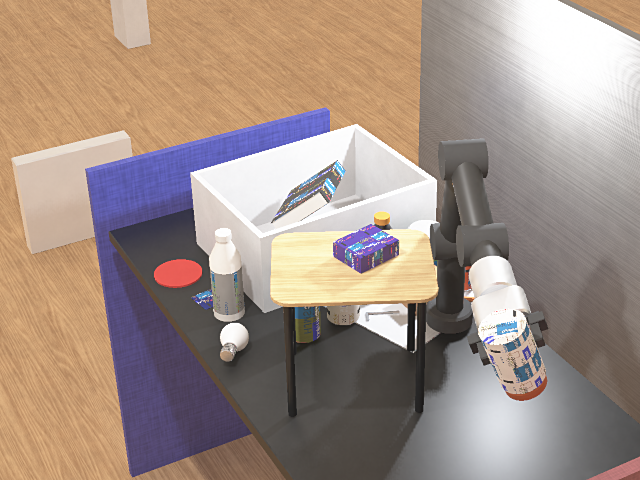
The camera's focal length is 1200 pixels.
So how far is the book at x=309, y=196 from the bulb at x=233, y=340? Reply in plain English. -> The Euclidean distance from the book at x=309, y=196 to the bulb at x=233, y=340 measures 0.35 m.
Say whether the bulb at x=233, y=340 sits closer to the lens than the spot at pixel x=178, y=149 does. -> Yep.
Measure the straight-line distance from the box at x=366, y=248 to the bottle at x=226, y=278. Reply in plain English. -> The distance of the box at x=366, y=248 from the bottle at x=226, y=278 is about 0.37 m.
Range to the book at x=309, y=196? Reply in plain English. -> Relative to the camera, the book at x=309, y=196 sits at a depth of 2.34 m.
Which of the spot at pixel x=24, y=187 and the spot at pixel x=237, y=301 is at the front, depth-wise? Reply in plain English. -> When the spot at pixel x=24, y=187 and the spot at pixel x=237, y=301 are compared by distance to the camera, the closer is the spot at pixel x=237, y=301.
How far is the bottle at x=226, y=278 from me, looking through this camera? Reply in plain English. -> Looking through the camera, the bottle at x=226, y=278 is about 2.23 m away.
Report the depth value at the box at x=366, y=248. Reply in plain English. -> From where the picture was taken, the box at x=366, y=248 is about 1.97 m away.
